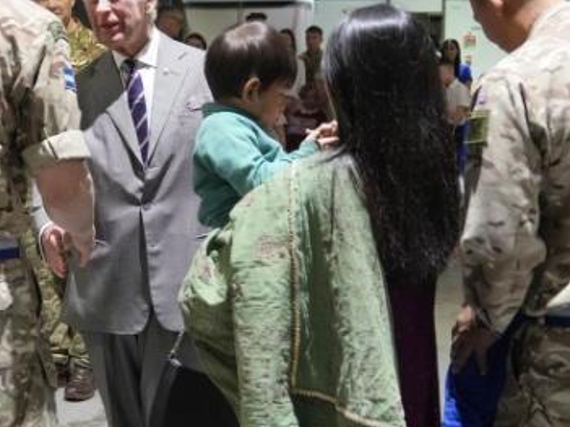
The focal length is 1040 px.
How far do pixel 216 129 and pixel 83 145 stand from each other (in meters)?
0.40

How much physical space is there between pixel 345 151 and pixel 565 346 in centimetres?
56

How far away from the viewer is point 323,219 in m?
1.64

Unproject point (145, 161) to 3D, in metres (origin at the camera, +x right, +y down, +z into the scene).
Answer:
(-0.37, -0.14, 2.73)

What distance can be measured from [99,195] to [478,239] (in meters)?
1.22

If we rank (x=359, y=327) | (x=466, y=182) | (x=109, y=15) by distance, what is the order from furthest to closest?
(x=109, y=15) → (x=466, y=182) → (x=359, y=327)

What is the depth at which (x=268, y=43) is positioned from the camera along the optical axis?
224 cm

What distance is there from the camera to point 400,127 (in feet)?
5.39

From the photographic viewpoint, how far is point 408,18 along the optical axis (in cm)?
167

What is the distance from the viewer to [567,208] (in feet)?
6.33

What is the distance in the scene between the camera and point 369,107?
165cm

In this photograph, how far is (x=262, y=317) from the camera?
5.36ft

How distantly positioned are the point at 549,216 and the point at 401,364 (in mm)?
419

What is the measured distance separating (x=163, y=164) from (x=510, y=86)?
1107 mm

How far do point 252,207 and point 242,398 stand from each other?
30 cm

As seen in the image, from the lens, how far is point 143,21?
275cm

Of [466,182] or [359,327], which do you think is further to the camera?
[466,182]

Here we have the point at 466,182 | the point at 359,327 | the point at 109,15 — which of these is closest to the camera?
the point at 359,327

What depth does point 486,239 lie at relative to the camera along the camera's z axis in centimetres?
184

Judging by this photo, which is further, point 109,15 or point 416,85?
point 109,15

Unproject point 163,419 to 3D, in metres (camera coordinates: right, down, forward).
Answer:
(-0.21, 0.34, 1.78)

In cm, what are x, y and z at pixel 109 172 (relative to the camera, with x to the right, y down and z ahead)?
(-46, -11, 273)

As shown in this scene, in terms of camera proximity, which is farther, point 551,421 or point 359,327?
point 551,421
